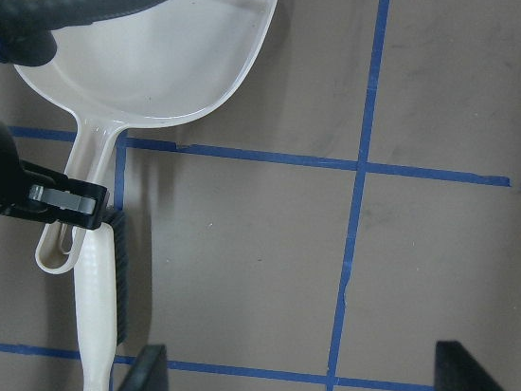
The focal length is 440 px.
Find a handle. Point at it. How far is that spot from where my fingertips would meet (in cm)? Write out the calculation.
Where the fingertips would meet: at (300, 356), depth ~ 16.0 cm
Handle: at (96, 266), depth ~ 40.7 cm
Ahead = object depth - fingertip depth = 40.7 - 16.0 = 24.7 cm
Right of the fingertips ~ -17.3 cm
Down from the fingertips ~ 0.9 cm
Total distance = sqrt(ahead**2 + right**2 + down**2) = sqrt(24.7**2 + (-17.3)**2 + 0.9**2) = 30.2 cm
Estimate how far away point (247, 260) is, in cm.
46.3
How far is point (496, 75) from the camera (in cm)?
43.0
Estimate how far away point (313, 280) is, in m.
0.47
